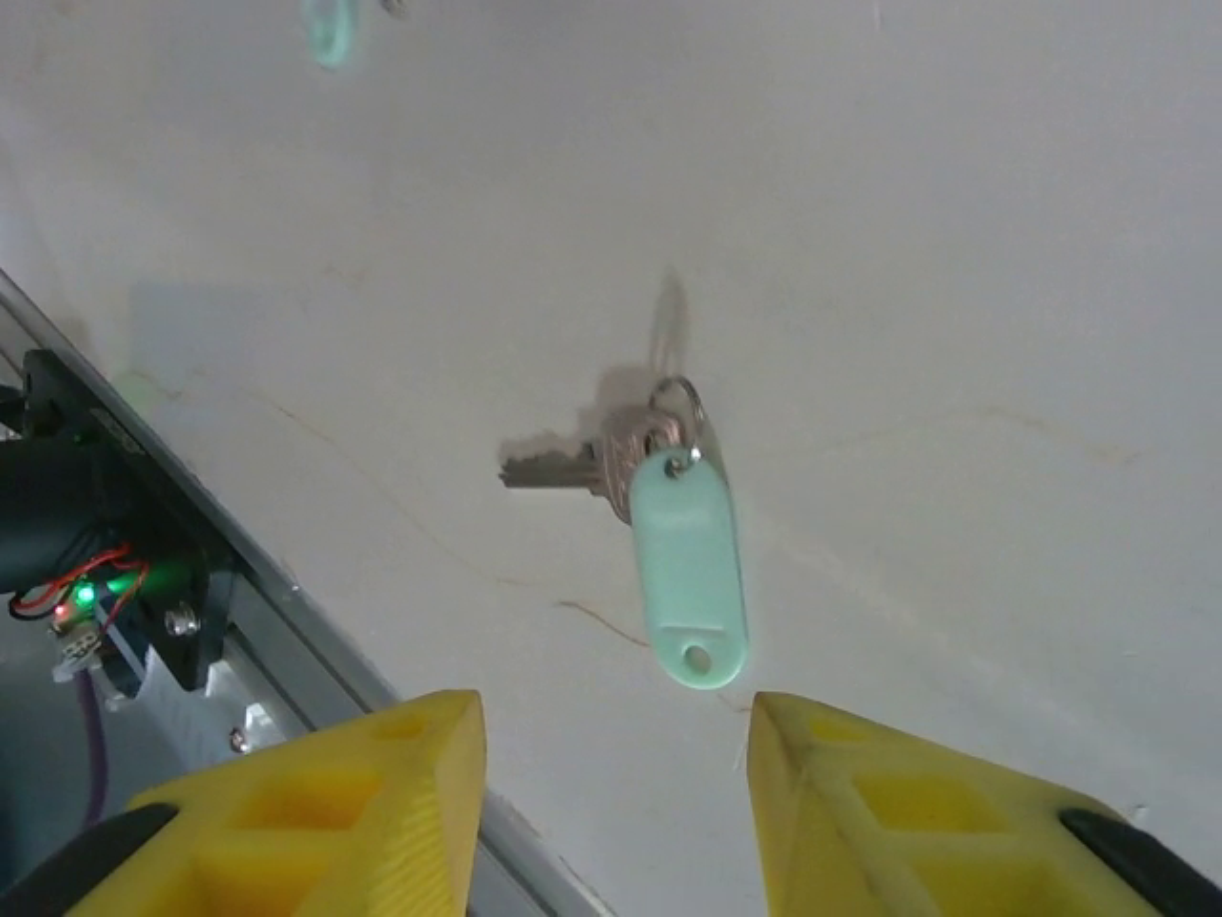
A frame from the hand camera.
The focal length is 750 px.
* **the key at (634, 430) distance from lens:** 155 mm.
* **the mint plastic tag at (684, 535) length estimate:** 49 mm.
